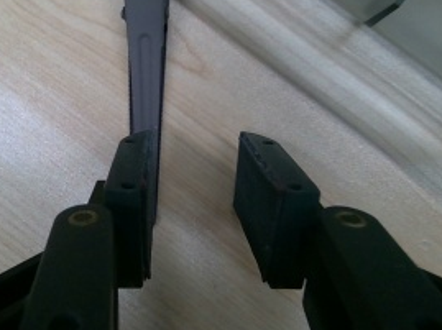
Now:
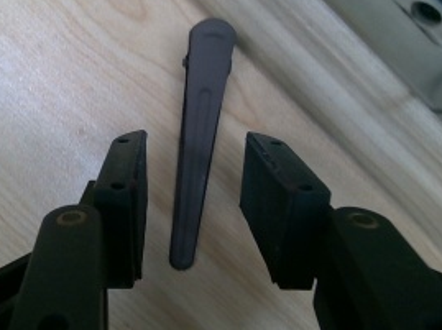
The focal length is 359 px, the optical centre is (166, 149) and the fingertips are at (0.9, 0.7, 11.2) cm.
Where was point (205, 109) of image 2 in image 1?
[148, 54]
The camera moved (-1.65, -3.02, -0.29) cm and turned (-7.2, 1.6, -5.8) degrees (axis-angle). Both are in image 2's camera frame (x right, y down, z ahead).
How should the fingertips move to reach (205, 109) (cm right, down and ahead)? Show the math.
Match in image 1: (148, 54)
Lens distortion: small
Without the rotation = (148, 54) rotated by (7.2, -1.6, 5.8) degrees = (149, 2)
Parallax in y = 2 - 109 = -107 px
Pixels from centre = 2 - 149 = -147 px
Depth = (focal length · move down - pixels from centre · move ahead) / parallax = (359 · (-3.02) - (-147) · (-0.29)) / (-107) = (-1084.18 - 42.63) / (-107) = -1126.81 / (-107) = 10.5 cm
Right of the camera = (x - centre x) · depth / focal length = (205 - 166) · 10.5 / 359 = 1.1 cm
Down from the camera = (y - centre y) · depth / focal length = (109 - 149) · 10.5 / 359 = -1.2 cm
Offset = (right, down, depth) - fingertips = (1.1, -1.2, 10.5) - (0.9, 0.7, 11.2) = (0.2, -1.9, -0.7) cm
Between the fingers? no
